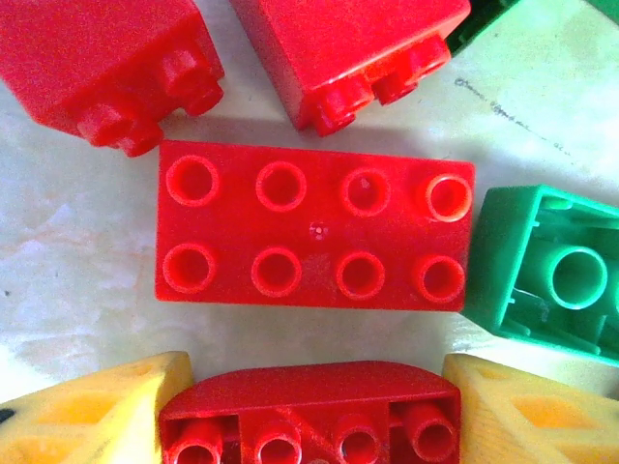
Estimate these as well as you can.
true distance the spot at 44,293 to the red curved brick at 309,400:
6.9cm
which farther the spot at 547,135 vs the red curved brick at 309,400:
the spot at 547,135
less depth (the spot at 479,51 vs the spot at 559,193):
the spot at 559,193
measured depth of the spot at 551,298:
7.8cm
